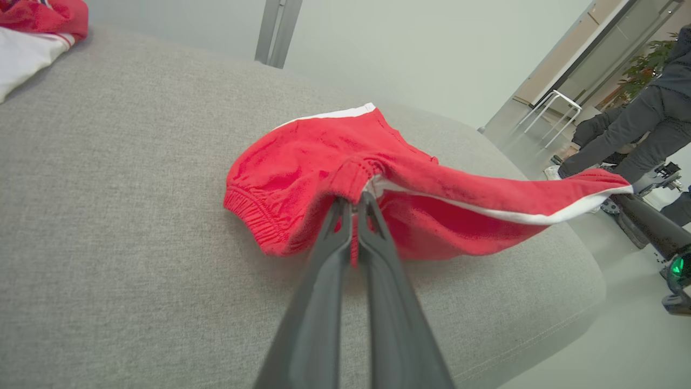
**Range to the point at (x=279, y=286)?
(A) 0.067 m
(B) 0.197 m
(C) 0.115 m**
(B)

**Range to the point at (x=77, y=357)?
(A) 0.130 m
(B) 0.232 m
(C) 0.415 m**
(A)

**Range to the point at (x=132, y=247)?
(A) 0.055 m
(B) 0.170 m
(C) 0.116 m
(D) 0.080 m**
(B)

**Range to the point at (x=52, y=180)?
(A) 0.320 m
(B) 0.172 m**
(B)

